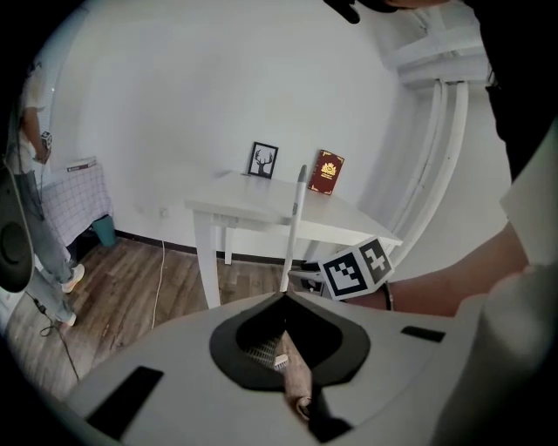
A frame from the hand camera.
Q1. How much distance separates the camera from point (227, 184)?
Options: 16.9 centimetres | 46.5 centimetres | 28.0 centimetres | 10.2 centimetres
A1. 46.5 centimetres

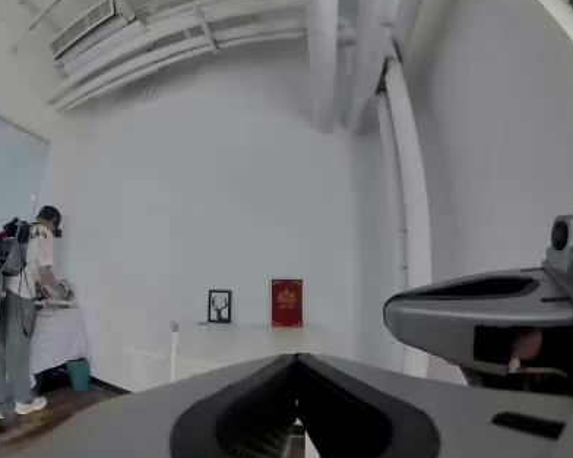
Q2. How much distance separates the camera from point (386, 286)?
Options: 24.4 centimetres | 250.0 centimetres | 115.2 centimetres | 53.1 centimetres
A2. 115.2 centimetres

